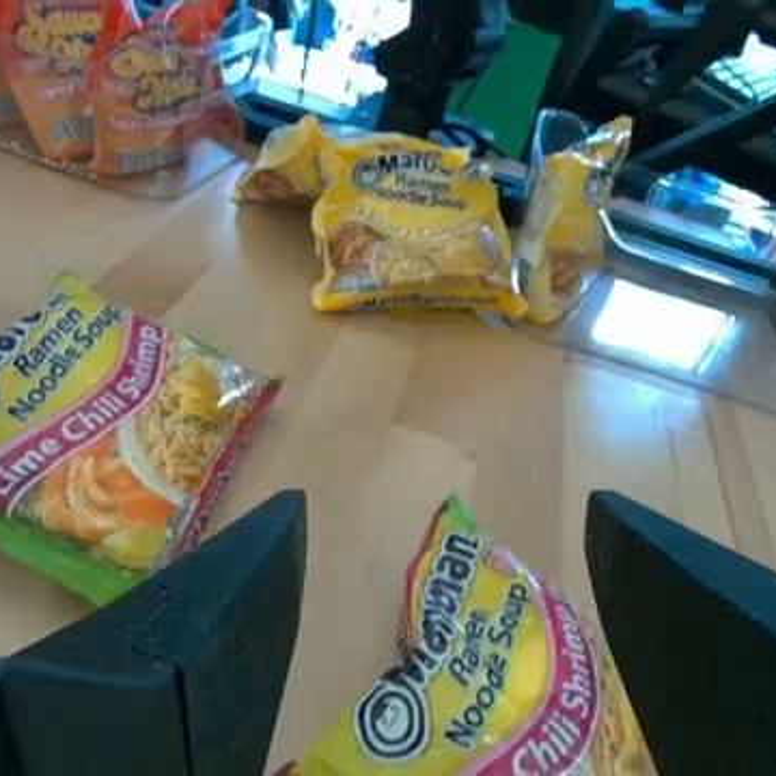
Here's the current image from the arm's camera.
### Give the distance from the end effector fingertips to the yellow packet @ 412,248. Report lengths in centimeters.
34.8 centimeters

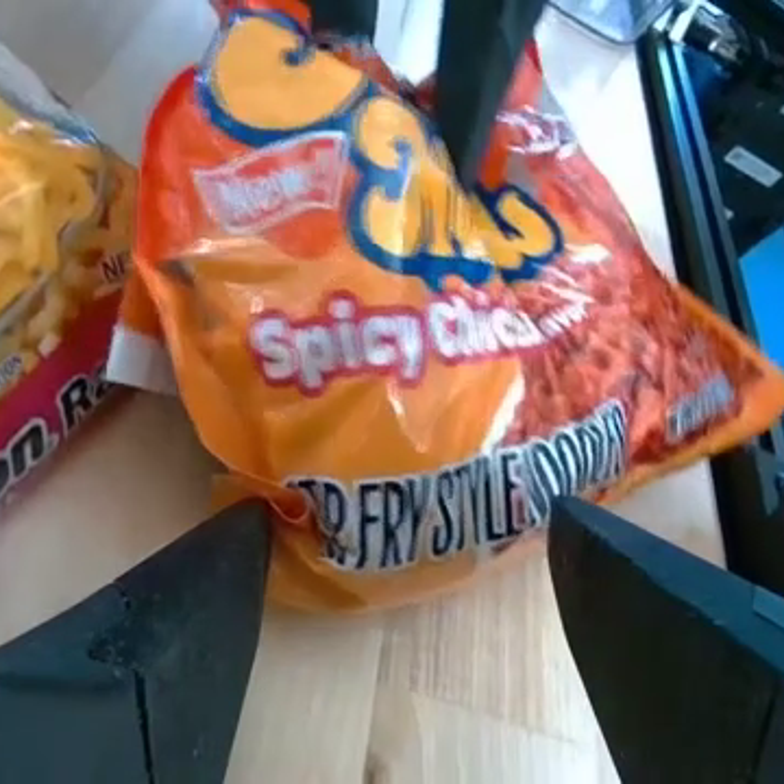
### Give the distance from the end effector fingertips to the red-orange spicy chicken packet @ 451,362. Report lengths in centimeters.
2.6 centimeters

